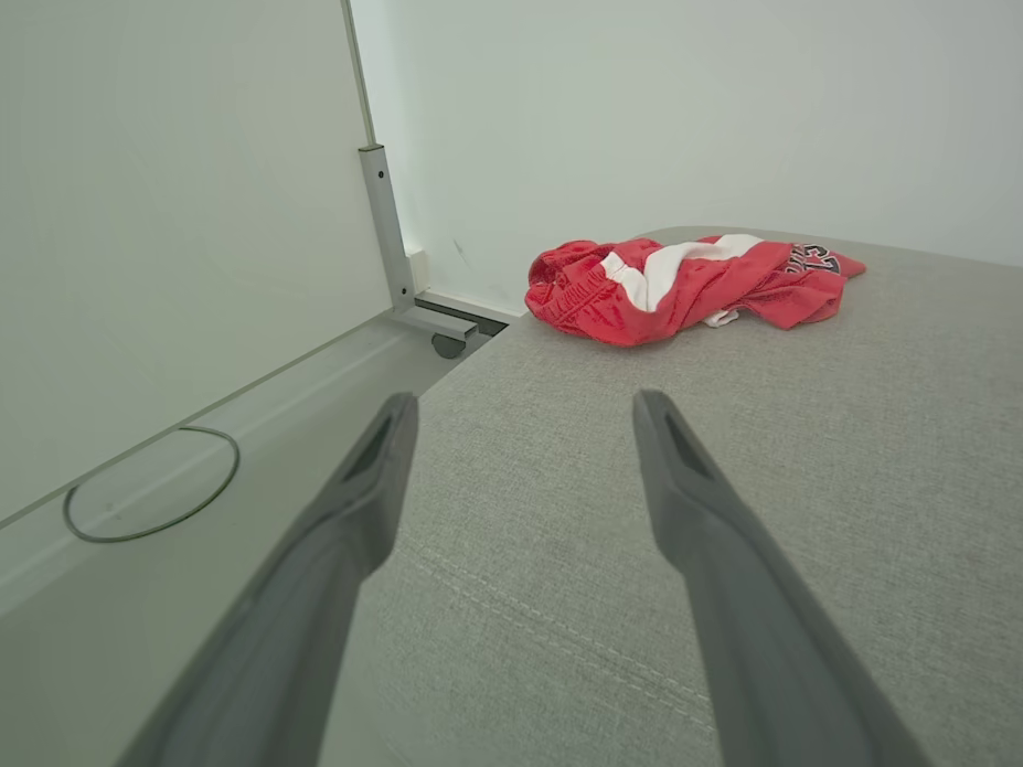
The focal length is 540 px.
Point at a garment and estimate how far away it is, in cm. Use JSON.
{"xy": [619, 294], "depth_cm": 34.7}
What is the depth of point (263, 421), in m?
0.965
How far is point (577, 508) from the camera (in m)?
0.271
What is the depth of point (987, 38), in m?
0.499
